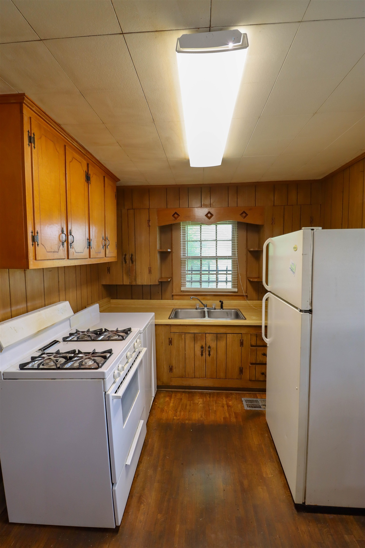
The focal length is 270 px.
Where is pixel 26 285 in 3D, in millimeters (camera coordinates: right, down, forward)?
(-1155, 82, 2018)

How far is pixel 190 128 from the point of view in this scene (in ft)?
5.24

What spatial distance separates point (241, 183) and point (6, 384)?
3.05m

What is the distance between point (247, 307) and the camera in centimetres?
359

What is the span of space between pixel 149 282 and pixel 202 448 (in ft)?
6.37

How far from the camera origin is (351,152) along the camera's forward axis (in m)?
2.33

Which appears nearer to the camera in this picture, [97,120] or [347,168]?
[97,120]

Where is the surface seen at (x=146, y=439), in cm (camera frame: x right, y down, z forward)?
(-31, 143, 235)

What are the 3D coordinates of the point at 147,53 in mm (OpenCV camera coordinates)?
(-149, -937, 1159)

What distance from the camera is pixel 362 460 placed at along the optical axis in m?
1.61

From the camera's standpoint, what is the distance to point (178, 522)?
1622mm

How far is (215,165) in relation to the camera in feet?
7.25

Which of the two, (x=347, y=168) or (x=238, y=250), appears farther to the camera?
(x=238, y=250)

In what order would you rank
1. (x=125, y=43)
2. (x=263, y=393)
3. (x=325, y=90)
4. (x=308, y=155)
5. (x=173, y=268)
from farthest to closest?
(x=173, y=268) → (x=263, y=393) → (x=308, y=155) → (x=325, y=90) → (x=125, y=43)

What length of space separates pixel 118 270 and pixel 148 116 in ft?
7.13

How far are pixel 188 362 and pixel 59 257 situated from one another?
6.31 ft

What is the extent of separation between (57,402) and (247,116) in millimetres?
2009

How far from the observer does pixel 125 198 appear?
3.57 meters

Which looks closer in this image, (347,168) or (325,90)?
(325,90)

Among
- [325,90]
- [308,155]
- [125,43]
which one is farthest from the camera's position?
[308,155]

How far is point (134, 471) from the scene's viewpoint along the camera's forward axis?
1938 millimetres

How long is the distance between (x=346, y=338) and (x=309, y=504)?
106 cm

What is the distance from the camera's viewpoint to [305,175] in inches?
122
